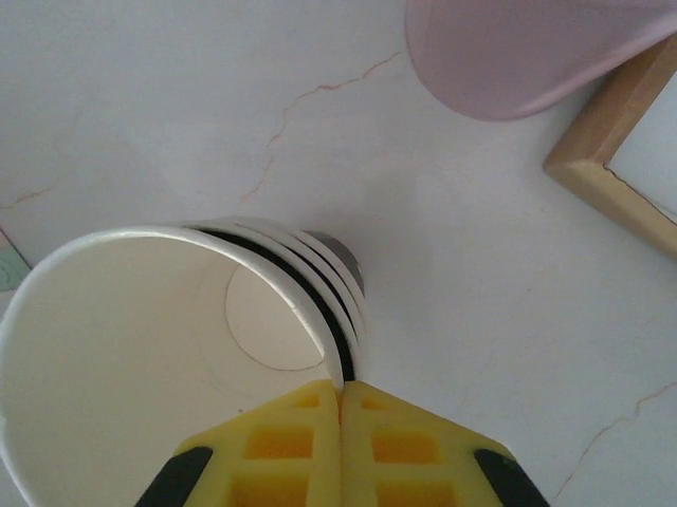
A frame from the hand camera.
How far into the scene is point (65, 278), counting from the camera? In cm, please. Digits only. 10.4
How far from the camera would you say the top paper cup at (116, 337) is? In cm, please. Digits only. 13.0
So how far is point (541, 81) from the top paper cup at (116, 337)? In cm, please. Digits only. 17.5
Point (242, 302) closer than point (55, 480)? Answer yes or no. no
